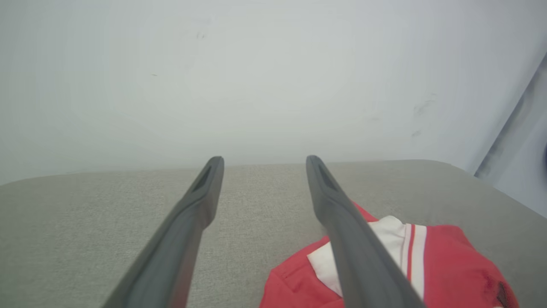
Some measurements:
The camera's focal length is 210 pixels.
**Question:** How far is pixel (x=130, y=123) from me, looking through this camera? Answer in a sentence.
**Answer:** The estimated depth of pixel (x=130, y=123) from the camera is 50.8cm.

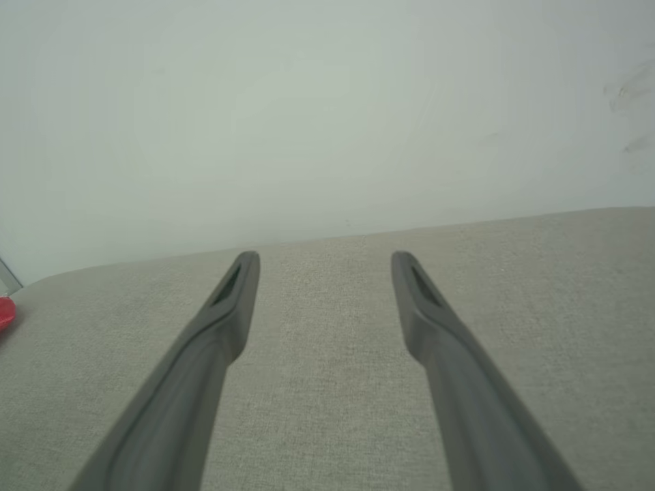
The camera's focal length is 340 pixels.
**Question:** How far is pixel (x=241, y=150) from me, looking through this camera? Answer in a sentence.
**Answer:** The estimated depth of pixel (x=241, y=150) from the camera is 60.7cm.

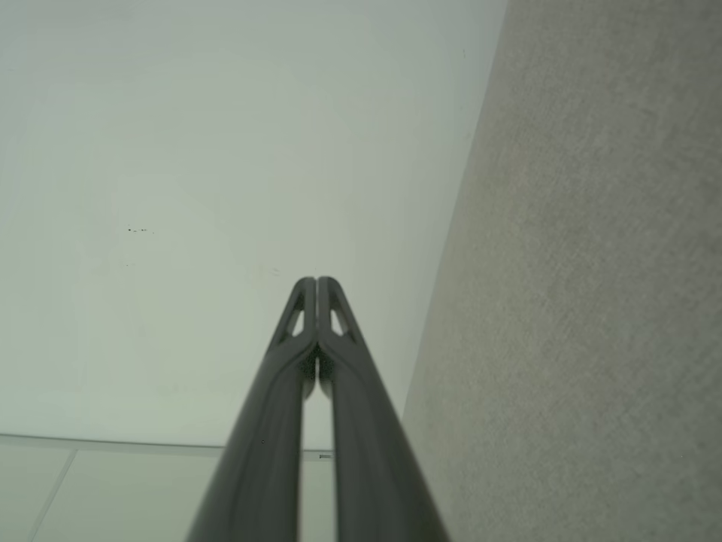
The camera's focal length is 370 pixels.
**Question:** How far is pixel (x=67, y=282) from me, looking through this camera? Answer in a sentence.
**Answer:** The estimated depth of pixel (x=67, y=282) from the camera is 64.1cm.

